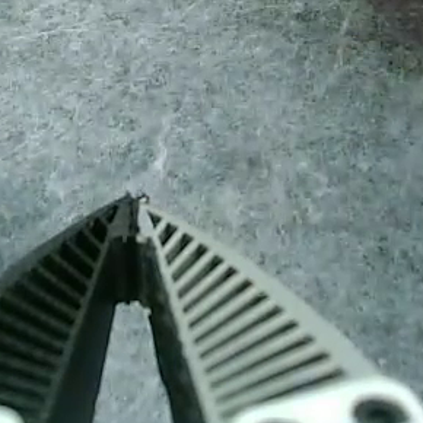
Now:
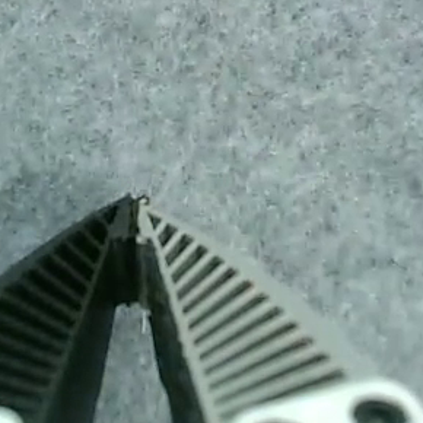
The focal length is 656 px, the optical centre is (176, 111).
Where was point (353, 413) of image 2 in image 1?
on the gripper
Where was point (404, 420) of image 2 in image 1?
on the gripper
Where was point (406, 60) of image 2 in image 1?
[363, 329]
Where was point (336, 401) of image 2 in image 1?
on the gripper
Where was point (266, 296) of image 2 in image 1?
on the gripper
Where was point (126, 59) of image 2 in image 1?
hidden
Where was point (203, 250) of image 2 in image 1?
on the gripper
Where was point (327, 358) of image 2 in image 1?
on the gripper
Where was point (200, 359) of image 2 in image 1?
on the gripper
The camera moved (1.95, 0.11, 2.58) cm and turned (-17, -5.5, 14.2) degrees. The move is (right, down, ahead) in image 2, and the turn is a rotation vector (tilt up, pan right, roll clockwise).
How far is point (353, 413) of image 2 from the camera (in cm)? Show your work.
Same point in image 1: it moves with the camera, so can't triangulate
Depth ≈ 7.2 cm
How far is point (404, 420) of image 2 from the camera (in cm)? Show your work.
Same point in image 1: it moves with the camera, so can't triangulate
Depth ≈ 7.1 cm
